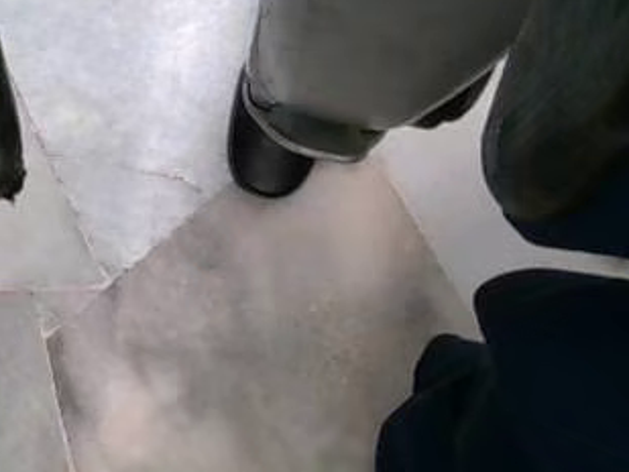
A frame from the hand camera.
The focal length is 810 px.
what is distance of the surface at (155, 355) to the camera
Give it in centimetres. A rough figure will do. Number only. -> 59
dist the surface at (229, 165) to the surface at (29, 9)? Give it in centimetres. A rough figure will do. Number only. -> 19
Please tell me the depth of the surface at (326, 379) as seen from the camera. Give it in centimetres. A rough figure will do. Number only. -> 61
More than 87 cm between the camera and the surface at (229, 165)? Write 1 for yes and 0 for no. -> 0
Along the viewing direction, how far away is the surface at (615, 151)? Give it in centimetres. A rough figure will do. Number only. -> 9
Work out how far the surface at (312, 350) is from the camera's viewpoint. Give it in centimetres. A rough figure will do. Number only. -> 61
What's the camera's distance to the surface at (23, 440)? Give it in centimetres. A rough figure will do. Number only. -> 58
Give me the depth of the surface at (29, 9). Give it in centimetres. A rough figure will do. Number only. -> 60
